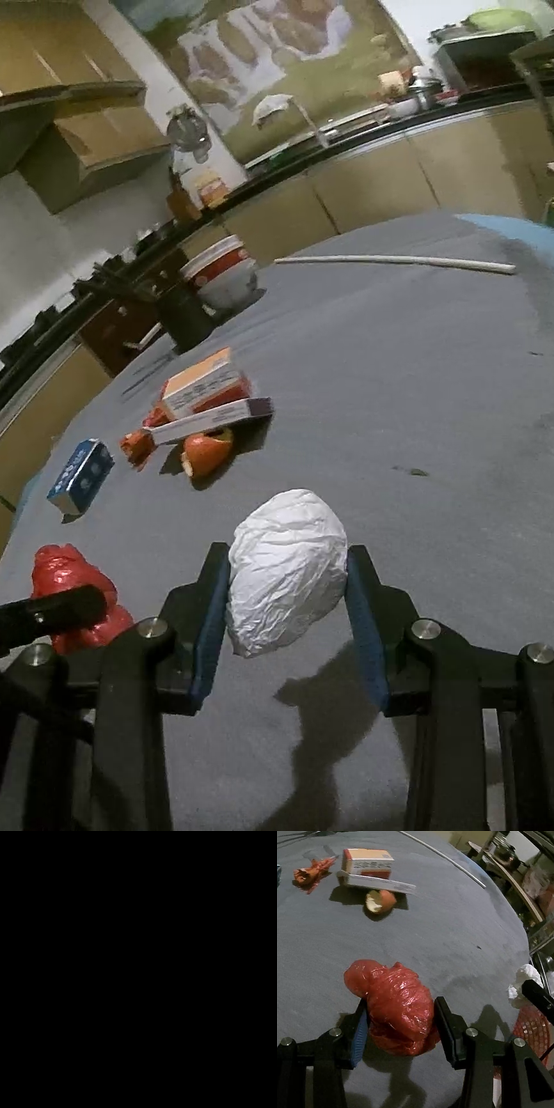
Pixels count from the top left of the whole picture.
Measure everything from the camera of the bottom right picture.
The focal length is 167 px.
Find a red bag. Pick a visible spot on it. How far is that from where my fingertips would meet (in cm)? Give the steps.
Where the fingertips would meet: at (401, 1001), depth ≈ 13.1 cm
Red bag: at (397, 1000), depth ≈ 9.5 cm
Ahead = object depth - fingertip depth = 9.5 - 13.1 = -3.6 cm
Right of the fingertips ≈ -0.2 cm
Down from the fingertips ≈ -1.0 cm
Distance = sqrt(ahead^2 + right^2 + down^2) = sqrt((-3.6)^2 + (-0.2)^2 + (-1.0)^2) = 3.7 cm
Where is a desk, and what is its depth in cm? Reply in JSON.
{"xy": [279, 948], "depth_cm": 16.9}
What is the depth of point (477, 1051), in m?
0.061
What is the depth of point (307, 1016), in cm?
14.6
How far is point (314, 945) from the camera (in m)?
0.186
